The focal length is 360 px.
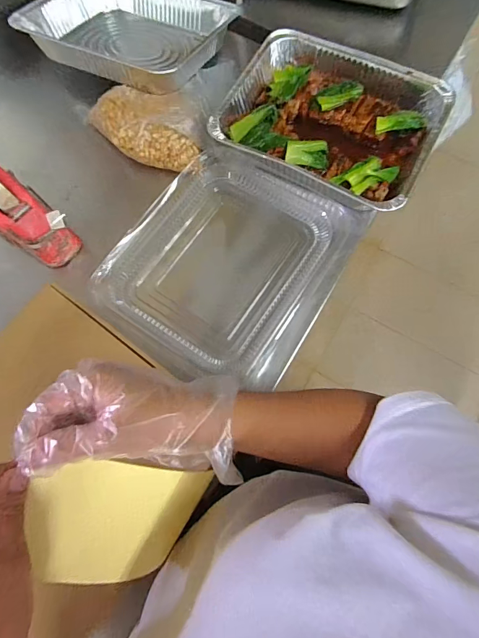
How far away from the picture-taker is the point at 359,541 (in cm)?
18.7

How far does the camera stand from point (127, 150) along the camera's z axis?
565 millimetres

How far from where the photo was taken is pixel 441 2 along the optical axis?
41.31 inches

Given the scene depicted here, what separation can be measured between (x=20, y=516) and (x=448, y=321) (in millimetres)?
1624

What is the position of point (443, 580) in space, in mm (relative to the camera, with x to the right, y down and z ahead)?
(90, 115, 156)

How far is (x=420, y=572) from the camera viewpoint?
0.163m

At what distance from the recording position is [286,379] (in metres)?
1.360

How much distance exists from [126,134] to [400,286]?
129.3 cm

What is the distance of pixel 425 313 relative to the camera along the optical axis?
4.928 feet

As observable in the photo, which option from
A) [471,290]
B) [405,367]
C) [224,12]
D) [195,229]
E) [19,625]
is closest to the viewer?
[19,625]

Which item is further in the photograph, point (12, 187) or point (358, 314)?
point (358, 314)

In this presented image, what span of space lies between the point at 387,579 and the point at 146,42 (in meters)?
0.950

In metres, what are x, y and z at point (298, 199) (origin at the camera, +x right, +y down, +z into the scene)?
(0.092, -0.187, 0.556)

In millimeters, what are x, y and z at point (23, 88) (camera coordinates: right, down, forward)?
(-418, -447, 699)

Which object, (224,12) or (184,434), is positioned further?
(224,12)

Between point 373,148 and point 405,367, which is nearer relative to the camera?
point 373,148

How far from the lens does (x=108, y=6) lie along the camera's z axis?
2.358ft

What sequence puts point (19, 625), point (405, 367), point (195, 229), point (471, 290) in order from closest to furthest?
point (19, 625), point (195, 229), point (405, 367), point (471, 290)

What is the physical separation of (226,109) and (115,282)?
0.325 metres

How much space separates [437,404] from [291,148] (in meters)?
0.417

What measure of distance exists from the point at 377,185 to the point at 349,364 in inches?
38.96

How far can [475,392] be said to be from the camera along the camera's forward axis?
49.89 inches

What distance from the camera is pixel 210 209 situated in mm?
561
